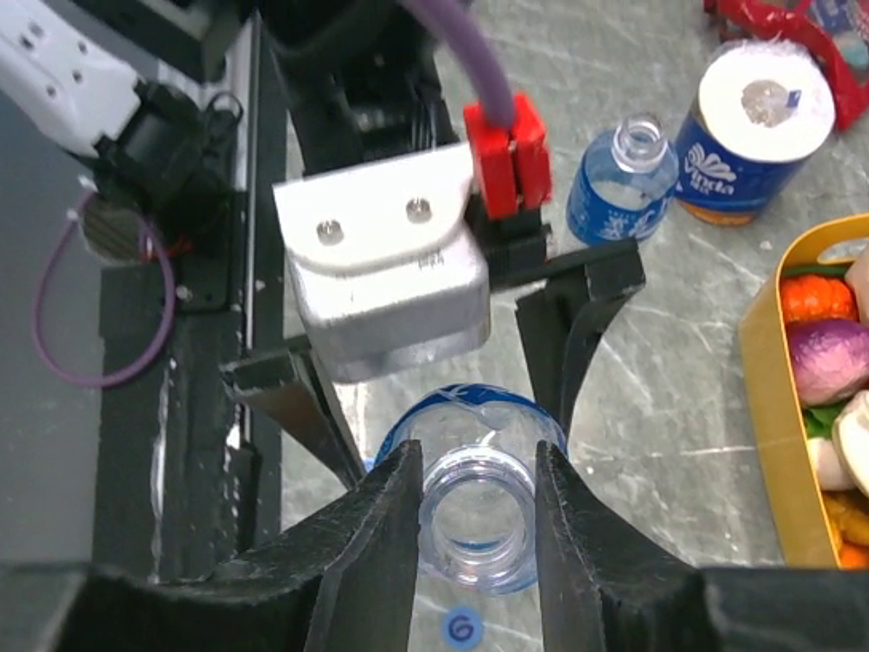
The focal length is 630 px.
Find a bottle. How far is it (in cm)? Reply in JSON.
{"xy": [625, 179], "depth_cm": 38.2}
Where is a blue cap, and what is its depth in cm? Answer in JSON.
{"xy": [462, 624], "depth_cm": 4.4}
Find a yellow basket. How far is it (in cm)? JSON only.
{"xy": [799, 515], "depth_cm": 43.7}
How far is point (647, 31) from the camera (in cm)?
61.3
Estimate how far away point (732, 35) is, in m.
0.584
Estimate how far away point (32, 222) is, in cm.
57.2
